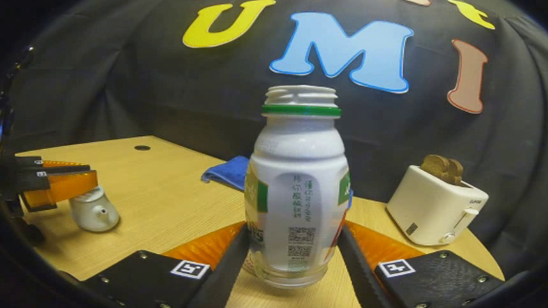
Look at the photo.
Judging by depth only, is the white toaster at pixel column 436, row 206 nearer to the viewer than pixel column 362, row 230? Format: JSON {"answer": false}
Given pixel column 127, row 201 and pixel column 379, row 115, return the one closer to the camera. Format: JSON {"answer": "pixel column 127, row 201"}
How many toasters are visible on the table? One
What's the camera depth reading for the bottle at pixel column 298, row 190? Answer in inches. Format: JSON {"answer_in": 3.5}
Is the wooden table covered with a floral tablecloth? No, it is not.
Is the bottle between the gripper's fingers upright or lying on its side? The bottle is upright.
